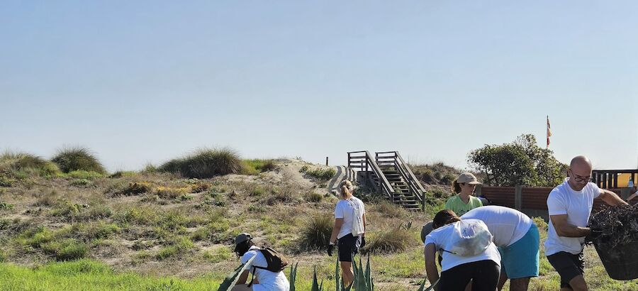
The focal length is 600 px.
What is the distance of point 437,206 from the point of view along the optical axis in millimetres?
24422

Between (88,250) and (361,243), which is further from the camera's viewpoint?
(88,250)

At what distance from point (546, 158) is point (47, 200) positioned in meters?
18.9

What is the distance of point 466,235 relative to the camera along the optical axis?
4.16 metres

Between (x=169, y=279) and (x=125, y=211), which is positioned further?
(x=125, y=211)

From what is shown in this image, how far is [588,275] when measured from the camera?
8195 millimetres

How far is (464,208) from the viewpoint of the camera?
6.27 m

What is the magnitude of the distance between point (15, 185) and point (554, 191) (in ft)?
69.0

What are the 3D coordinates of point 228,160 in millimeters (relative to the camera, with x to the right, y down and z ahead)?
(-3951, 635, 26219)

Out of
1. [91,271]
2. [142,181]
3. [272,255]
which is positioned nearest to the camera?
[272,255]

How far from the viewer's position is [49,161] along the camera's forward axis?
86.8ft

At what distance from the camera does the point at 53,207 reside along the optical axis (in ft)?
57.8

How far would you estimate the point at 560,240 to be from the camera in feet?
16.3

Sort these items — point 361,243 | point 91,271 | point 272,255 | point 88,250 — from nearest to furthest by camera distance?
point 272,255, point 361,243, point 91,271, point 88,250

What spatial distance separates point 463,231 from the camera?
165 inches

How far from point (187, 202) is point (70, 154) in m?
11.2

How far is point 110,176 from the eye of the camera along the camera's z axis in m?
25.6

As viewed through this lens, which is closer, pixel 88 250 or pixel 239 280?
pixel 239 280

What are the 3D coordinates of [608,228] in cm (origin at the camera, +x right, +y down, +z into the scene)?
(228, 66, 472)

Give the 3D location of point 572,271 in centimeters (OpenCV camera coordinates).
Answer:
(205, 102, 486)

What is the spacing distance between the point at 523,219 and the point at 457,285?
1.19 m

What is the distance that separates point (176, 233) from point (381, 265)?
660cm

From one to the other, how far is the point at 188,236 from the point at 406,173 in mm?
13526
